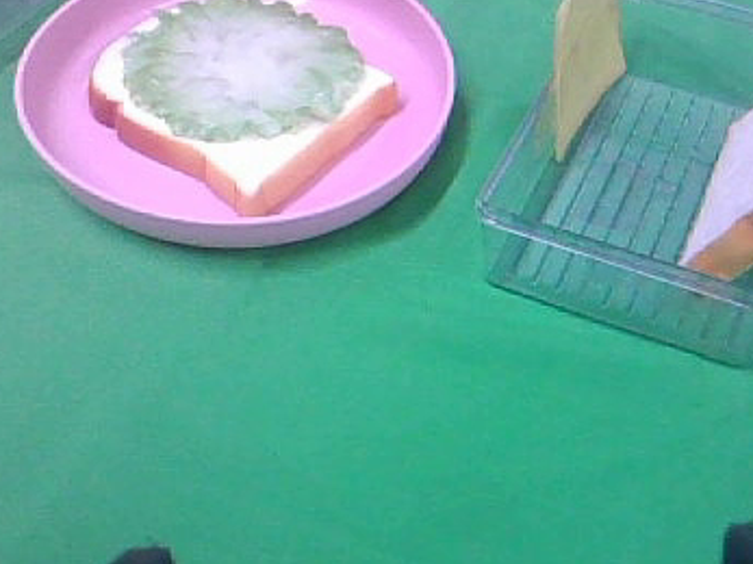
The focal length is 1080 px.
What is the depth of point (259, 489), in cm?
40.4
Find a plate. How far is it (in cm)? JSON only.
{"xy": [124, 185], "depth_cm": 49.7}
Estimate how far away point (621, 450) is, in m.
0.423
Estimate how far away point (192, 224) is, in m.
0.457
